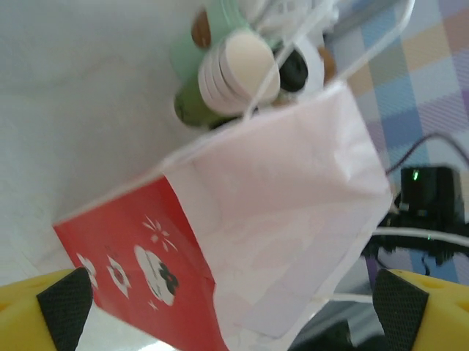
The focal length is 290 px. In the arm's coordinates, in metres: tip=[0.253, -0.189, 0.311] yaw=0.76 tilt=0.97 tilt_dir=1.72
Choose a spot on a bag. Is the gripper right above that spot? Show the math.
Bag: pixel (171, 252)
Where the gripper would land: (56, 268)
Gap right in the image ≈ 0.012 m
Gap up in the image ≈ 0.012 m
Image right, in the arm's axes = (cos(yaw), sin(yaw)) = (cos(0.76), sin(0.76)) = (0.725, 0.689)
Image up, in the arm's axes = (-sin(yaw), cos(yaw)) = (-0.689, 0.725)
Move = gap right * image right + gap up * image up = 0.012 * (0.725, 0.689) + 0.012 * (-0.689, 0.725) = (0.000, 0.017) m
Target = tip + move = (0.253, -0.189) + (0.000, 0.017) = (0.253, -0.172) m
Length of the move = sqrt(0.000^2 + 0.017^2) = 0.017 m
Lined up (within 0.02 m)? 0.017 < 0.02, so yes
